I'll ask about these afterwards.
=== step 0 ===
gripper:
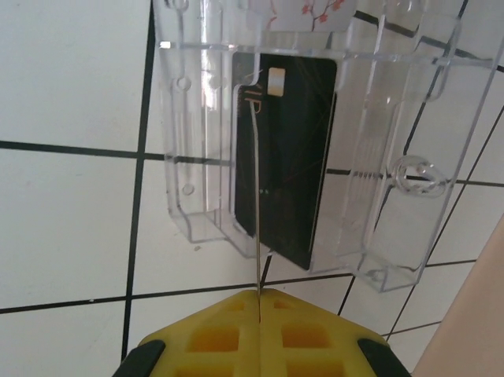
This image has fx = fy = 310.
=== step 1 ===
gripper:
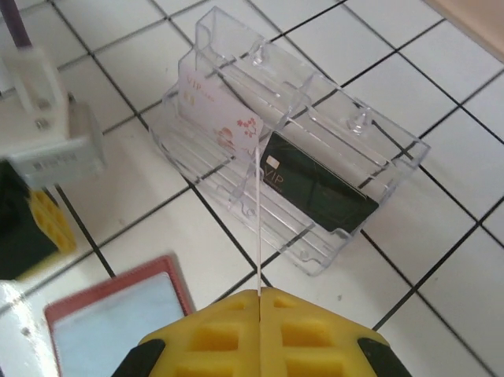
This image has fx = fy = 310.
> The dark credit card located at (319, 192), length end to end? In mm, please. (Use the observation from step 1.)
Probably 89 millimeters.
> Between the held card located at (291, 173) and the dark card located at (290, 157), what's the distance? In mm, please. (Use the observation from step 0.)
Around 7 millimeters, point to point.
